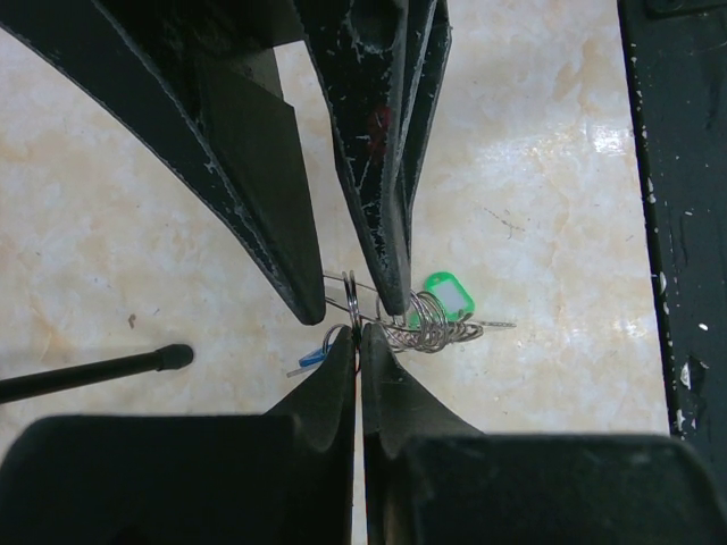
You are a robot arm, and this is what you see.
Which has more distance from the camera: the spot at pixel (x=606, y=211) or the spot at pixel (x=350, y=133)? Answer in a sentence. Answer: The spot at pixel (x=606, y=211) is more distant.
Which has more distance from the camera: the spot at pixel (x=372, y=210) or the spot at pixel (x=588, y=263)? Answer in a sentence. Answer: The spot at pixel (x=588, y=263) is more distant.
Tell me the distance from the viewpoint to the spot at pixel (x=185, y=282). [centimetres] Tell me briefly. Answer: Close to 37.4 cm.
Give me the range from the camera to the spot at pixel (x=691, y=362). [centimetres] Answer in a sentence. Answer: I'd say 33.0 cm.
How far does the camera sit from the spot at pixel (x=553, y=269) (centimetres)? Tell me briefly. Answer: Roughly 34.6 cm from the viewpoint.
